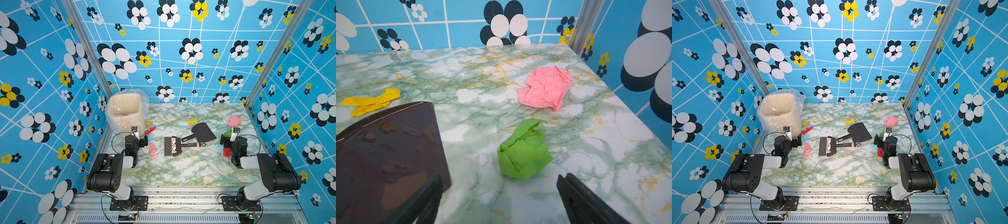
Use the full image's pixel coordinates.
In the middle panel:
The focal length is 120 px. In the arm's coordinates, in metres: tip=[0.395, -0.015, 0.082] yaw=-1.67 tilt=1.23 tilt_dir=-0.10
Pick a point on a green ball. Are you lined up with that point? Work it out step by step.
Green ball: at (524, 151)
Going straight down, the gripper lands at: (500, 199)
Error right in the image ≈ 0.030 m
Error up in the image ≈ 0.046 m
Image right, in the arm's axes = (cos(yaw), sin(yaw)) = (cos(-1.67), sin(-1.67)) = (-0.099, -0.995)
Image up, in the arm's axes = (-sin(yaw), cos(yaw)) = (0.995, -0.099)
Move = error right · image right + error up · image up = 0.030 · (-0.099, -0.995) + 0.046 · (0.995, -0.099) = (0.043, -0.034) m
Target = tip + move = (0.395, -0.015) + (0.043, -0.034) = (0.438, -0.049) m
Distance to move = √(0.043² + (-0.034)²) = 0.055 m
Lined up (within 0.02 m)? 0.055 ≥ 0.02, so no
